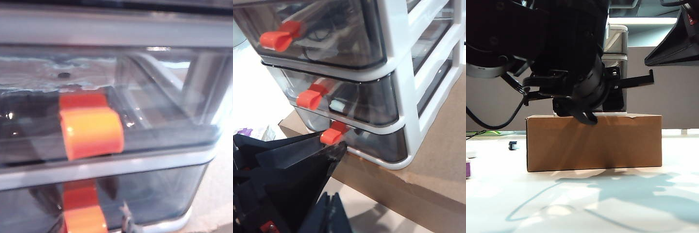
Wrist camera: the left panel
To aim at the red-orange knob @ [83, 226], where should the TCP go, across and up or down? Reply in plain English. Relative to where the gripper currently aims, the red-orange knob @ [83, 226] lies 0.4 cm to the left and 0.2 cm down.
